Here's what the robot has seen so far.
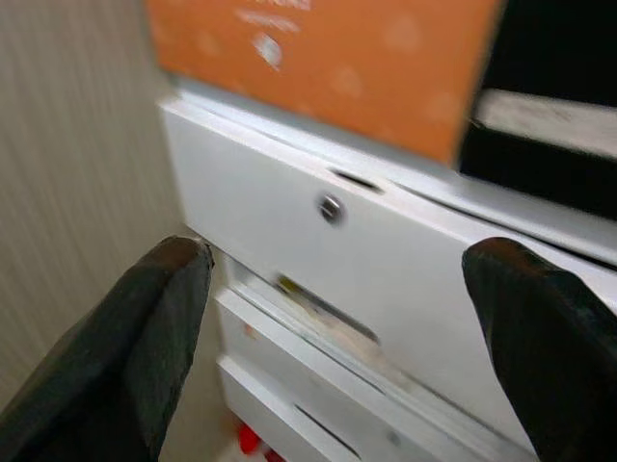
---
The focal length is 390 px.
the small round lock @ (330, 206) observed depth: 26.0 cm.
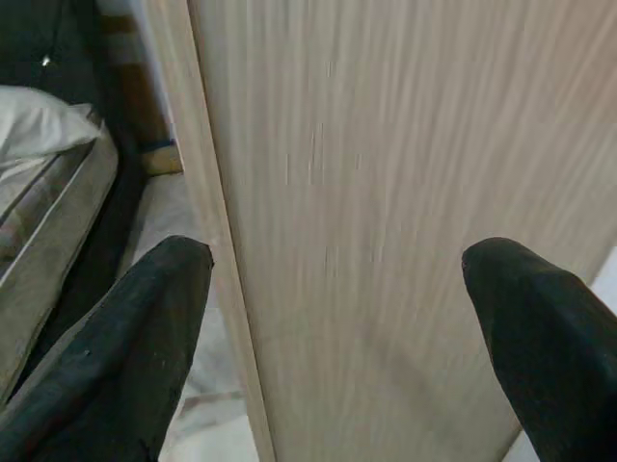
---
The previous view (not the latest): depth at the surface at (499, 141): 18.5 cm.
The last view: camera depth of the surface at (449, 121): 19.4 cm.
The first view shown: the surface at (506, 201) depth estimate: 20.7 cm.
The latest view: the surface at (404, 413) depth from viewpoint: 36.7 cm.
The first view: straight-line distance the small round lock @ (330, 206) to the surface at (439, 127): 8.8 cm.
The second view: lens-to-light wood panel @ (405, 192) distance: 21.6 cm.
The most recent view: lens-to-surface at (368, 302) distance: 26.6 cm.
